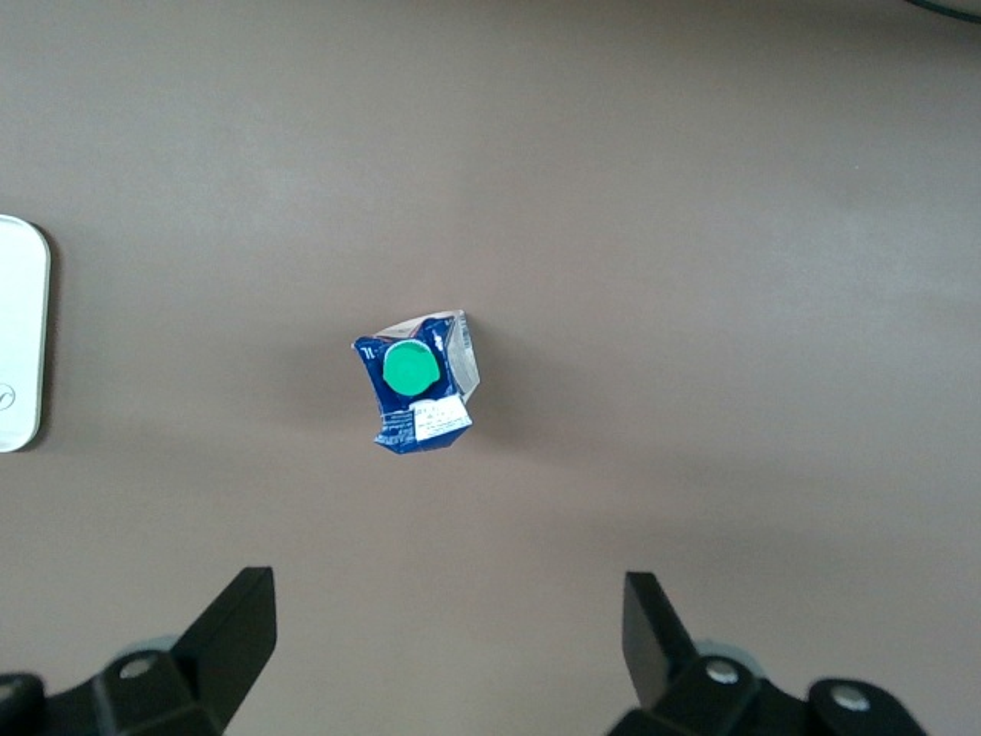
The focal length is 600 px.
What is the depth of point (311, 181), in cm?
53.6
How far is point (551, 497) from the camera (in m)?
0.574
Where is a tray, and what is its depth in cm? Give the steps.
Location: (19, 339)
Endpoints: (26, 223), (26, 446)
Size in the image = 446 − 223 = 223 px
Physical size ≈ 20.8 cm
Depth = focal length × physical size ÷ size in the image = 600 × 20.8 ÷ 223 = 56.0 cm
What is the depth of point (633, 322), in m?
0.553
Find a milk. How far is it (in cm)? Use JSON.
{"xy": [417, 385], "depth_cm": 36.3}
